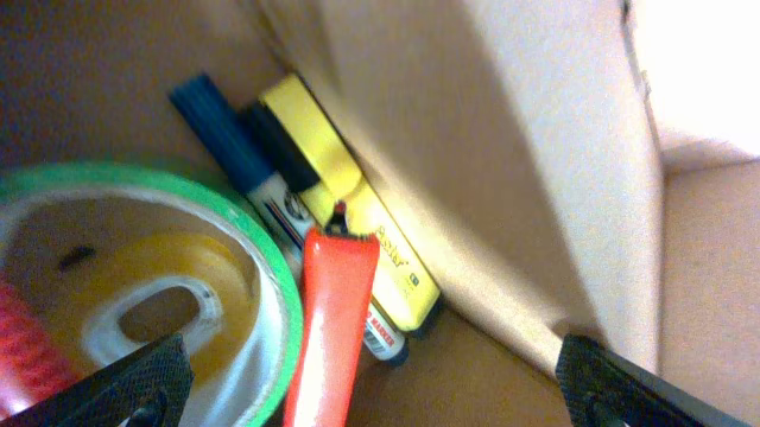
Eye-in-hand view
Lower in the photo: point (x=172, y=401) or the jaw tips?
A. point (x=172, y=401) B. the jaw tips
A.
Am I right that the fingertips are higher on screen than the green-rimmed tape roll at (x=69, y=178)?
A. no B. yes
A.
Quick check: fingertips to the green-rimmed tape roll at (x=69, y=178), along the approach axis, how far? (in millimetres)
9 millimetres
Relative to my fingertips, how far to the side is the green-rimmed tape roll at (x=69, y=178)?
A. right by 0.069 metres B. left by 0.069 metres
B.
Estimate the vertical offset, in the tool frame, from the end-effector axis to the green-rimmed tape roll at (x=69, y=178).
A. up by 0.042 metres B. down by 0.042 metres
A.
